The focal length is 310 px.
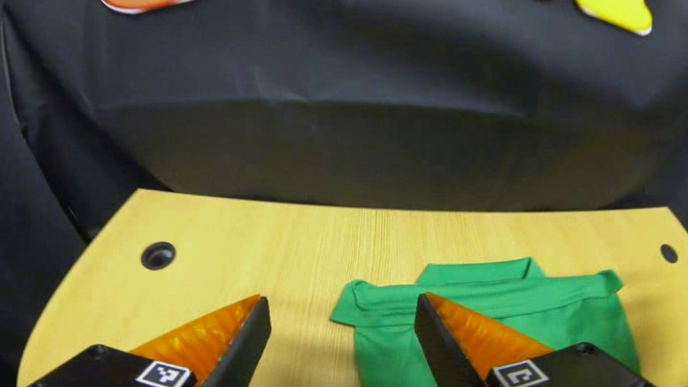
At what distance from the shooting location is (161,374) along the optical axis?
0.066m

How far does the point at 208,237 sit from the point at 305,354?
231 mm

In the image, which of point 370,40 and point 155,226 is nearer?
point 370,40

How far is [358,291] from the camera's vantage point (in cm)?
32.7

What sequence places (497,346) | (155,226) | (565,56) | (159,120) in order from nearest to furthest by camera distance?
1. (497,346)
2. (565,56)
3. (159,120)
4. (155,226)

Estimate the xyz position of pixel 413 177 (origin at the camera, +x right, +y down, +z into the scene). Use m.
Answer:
(0.088, -0.023, 0.383)

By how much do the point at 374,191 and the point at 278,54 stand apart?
230mm

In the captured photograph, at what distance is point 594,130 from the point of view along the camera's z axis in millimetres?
300

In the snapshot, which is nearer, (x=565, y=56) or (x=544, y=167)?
(x=565, y=56)

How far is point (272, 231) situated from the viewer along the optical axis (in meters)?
0.415

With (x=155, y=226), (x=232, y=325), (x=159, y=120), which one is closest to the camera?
(x=232, y=325)

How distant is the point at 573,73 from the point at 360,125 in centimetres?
27.2

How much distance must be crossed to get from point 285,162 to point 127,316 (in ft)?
1.012

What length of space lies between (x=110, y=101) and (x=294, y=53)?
283 mm

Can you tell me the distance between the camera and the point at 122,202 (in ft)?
1.517

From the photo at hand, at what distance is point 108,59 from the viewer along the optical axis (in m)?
0.288

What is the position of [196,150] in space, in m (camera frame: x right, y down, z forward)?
(-0.197, -0.063, 0.372)

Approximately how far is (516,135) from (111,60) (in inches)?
21.37

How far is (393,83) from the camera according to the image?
0.995 feet

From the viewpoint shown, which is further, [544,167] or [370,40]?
[544,167]

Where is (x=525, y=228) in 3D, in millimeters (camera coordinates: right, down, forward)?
(276, 63, 408)

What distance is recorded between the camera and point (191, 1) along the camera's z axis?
9.96 inches

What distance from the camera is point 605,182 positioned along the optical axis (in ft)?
1.146
